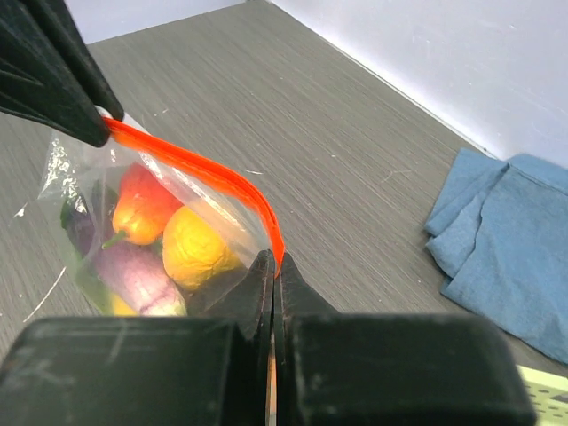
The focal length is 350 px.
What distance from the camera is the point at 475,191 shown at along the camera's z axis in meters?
0.466

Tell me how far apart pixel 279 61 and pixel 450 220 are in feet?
1.396

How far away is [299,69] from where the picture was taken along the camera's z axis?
640 millimetres

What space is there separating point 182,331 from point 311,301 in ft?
0.200

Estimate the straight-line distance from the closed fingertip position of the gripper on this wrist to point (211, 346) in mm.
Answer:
115

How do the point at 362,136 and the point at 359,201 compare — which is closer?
the point at 359,201

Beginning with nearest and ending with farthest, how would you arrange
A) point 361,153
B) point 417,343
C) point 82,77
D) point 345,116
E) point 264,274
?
point 417,343 < point 264,274 < point 82,77 < point 361,153 < point 345,116

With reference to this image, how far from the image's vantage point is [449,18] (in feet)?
1.733

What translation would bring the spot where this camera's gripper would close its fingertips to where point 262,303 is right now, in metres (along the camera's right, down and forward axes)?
(-0.002, 0.004, -0.060)

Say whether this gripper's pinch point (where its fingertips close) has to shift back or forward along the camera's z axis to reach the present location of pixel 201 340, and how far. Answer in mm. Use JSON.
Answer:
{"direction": "back", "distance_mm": 116}

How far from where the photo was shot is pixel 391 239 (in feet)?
1.447

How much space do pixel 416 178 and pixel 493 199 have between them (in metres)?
0.102

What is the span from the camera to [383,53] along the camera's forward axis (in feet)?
2.115

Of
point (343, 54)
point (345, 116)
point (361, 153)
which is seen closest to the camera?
point (361, 153)

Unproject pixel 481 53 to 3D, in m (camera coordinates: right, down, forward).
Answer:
(0.304, -0.245, 0.518)

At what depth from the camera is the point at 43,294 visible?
14.35 inches

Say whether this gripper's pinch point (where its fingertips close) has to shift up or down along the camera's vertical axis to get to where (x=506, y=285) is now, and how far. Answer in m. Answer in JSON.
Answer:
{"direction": "down", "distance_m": 0.057}

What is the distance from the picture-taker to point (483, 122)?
1.849 ft

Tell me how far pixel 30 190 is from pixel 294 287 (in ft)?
1.535

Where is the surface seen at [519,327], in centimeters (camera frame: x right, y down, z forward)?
(25.4, 11.6, 36.5)

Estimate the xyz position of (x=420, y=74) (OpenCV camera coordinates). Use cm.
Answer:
(24.8, -25.0, 60.9)

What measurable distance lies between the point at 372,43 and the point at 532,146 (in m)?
0.330

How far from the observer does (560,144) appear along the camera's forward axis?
49.3 centimetres

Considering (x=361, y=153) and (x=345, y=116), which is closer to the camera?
(x=361, y=153)

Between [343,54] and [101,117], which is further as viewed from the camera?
[343,54]

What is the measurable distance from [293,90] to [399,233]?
31.6 centimetres

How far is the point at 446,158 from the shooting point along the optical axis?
53.7 cm
